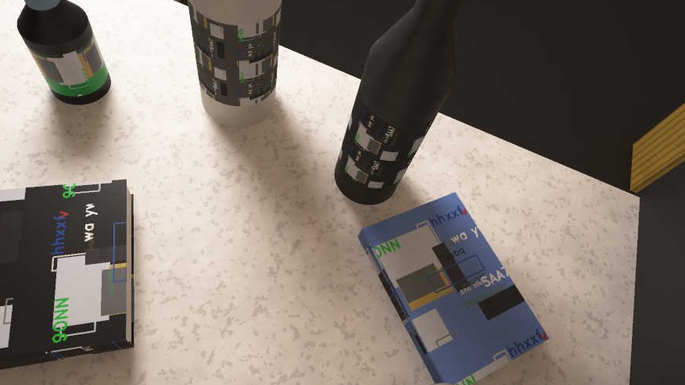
What is the direct line distance between the point at <14, 184> and the book at <451, 291>? Answer in cm.
45.8 cm

70 cm: is the book at <451, 291> farther than that from the camera? True or false?
False

How far away does the bottle at <64, 48> sit from the point where this was shot? Answer in cm.
46.8 cm

How far into the scene is the point at <620, 39>, counting from the camera? Answer in cm.
208.0 cm

how far is it the bottle at <64, 48> to the point at <461, 106>
Answer in cm.
145.7 cm

